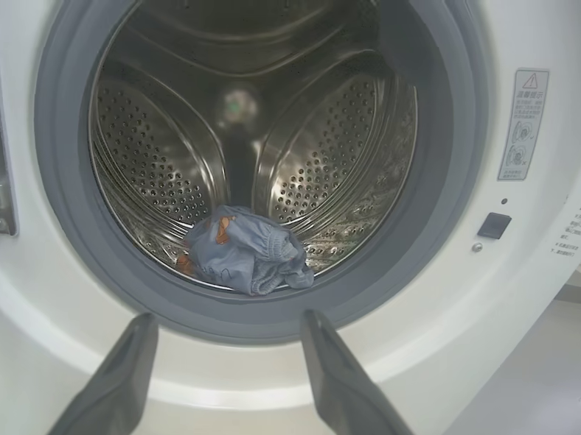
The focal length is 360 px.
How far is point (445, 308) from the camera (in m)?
0.337
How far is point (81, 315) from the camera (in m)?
0.309
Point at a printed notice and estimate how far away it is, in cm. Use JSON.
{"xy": [529, 78], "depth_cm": 23.0}
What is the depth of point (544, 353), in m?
0.915
